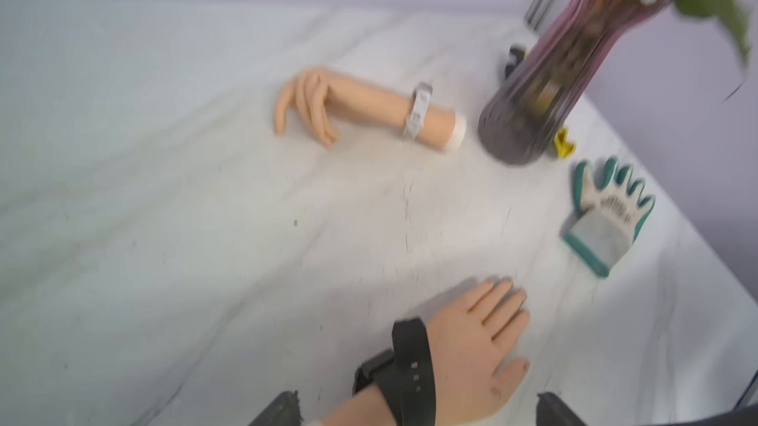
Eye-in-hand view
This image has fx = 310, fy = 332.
Measuring x from the photo's centre, increasing to the left, is the vase's horizontal error negative or positive?
[A] negative [B] positive
Answer:
[A] negative
Which direction, left or right as seen by the camera, moves the vase horizontally farther from the black watch located at (399, 370)?
[A] left [B] right
Answer:
[B] right
If the two objects were slid sideways until they lined up along the camera's line of sight, which would block the other from view, the vase or the black watch located at (399, 370)?
[A] the vase [B] the black watch
Answer:
[B] the black watch
